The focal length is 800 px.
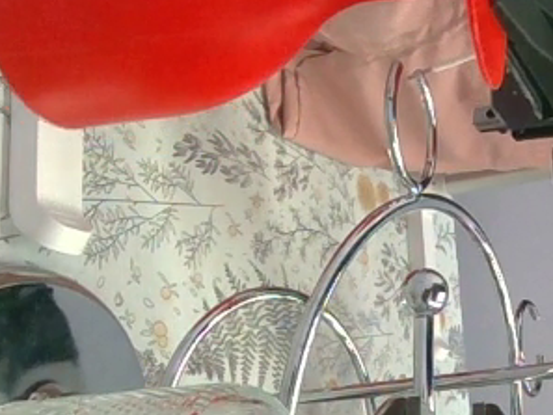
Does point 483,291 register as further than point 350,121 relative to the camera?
Yes

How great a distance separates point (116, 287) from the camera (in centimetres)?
48.8

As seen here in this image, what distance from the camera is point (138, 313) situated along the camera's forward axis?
1.638 ft

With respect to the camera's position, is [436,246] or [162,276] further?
[436,246]

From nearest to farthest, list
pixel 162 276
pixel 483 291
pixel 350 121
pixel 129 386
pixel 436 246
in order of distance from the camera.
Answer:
1. pixel 129 386
2. pixel 162 276
3. pixel 350 121
4. pixel 436 246
5. pixel 483 291

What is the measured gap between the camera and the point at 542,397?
0.958 metres

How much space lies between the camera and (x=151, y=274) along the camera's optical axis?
20.23 inches

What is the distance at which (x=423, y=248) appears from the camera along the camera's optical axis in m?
0.851

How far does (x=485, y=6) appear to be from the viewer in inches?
10.87

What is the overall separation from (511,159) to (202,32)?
504 mm

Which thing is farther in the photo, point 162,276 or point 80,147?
point 162,276

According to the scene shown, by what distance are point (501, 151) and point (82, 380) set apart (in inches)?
17.47

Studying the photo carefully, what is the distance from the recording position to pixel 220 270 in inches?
22.61

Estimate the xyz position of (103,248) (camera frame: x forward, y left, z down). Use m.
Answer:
(0.485, 0.094, 0.025)

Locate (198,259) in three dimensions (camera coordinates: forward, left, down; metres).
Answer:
(0.555, 0.049, 0.036)

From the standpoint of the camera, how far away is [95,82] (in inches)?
11.83

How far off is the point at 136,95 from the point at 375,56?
13.20 inches

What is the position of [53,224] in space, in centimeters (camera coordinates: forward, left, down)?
(42.5, 10.5, 1.0)

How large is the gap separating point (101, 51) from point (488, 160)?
20.01 inches

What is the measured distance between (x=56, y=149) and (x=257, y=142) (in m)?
0.219

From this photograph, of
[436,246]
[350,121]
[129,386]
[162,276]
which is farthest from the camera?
[436,246]

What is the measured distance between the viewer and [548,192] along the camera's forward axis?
0.998 metres

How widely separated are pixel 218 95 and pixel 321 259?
405 mm
